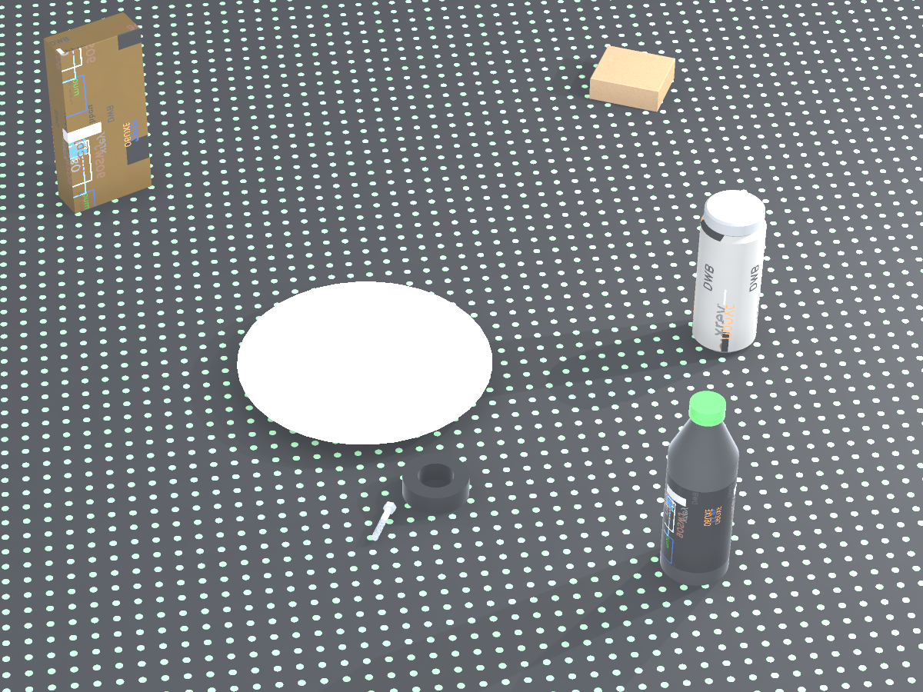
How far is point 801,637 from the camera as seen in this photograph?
2410 mm

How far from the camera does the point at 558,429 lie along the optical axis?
2.612 metres

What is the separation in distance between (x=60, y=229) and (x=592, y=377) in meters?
0.564

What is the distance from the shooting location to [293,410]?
2612 millimetres

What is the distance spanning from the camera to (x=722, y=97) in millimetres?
3028

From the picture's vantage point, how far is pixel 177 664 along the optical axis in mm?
2377

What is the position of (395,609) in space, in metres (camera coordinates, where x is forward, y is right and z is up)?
(2.430, -0.056, -0.223)

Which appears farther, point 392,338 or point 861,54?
point 861,54

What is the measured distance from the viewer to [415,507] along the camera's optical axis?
252.4cm

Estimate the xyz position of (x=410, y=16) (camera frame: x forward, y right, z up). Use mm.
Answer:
(3142, -56, 361)

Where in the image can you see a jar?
(729, 271)

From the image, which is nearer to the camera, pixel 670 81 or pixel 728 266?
pixel 728 266

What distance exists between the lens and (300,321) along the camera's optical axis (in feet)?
8.894

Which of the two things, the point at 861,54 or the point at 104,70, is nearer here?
the point at 104,70

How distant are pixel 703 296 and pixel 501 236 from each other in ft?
0.851

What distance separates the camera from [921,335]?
2.722 metres

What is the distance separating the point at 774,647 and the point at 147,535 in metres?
0.551

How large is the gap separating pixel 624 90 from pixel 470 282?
34.4cm
